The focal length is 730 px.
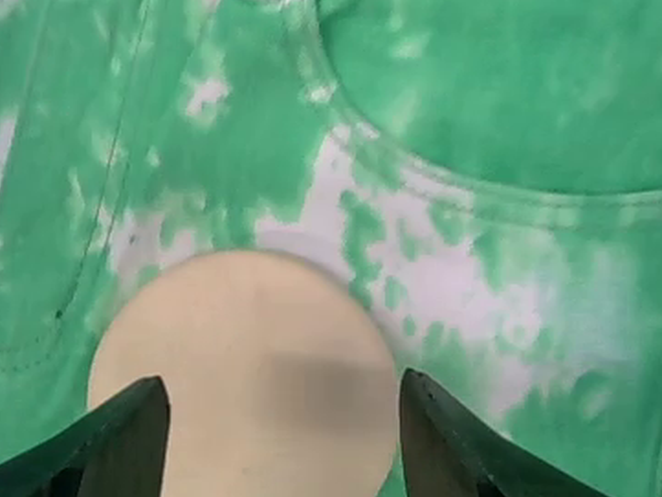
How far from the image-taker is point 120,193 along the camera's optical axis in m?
0.21

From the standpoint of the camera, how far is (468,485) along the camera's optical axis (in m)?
0.09

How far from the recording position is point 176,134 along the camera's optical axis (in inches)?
8.26

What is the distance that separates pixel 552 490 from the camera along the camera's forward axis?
8.7 cm

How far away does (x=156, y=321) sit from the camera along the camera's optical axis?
206 millimetres

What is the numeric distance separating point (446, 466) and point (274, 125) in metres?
0.13

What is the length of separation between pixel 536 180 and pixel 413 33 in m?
0.05

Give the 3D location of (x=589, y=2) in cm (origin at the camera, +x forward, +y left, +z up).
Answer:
(18.6, -6.4, 6.1)

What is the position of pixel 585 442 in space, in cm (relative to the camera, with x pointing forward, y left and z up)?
(20.3, -7.2, -5.5)

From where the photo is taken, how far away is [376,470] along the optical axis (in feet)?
0.65

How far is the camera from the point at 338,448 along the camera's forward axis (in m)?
0.20

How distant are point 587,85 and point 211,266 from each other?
4.37 inches

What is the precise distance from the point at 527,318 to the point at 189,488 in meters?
0.11

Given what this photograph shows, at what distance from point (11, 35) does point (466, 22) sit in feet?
0.42

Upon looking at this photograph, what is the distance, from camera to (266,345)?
202 millimetres

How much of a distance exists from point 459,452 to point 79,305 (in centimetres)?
14.7

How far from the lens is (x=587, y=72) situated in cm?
18.9

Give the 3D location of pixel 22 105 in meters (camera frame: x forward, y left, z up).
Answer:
(0.211, 0.090, 0.042)
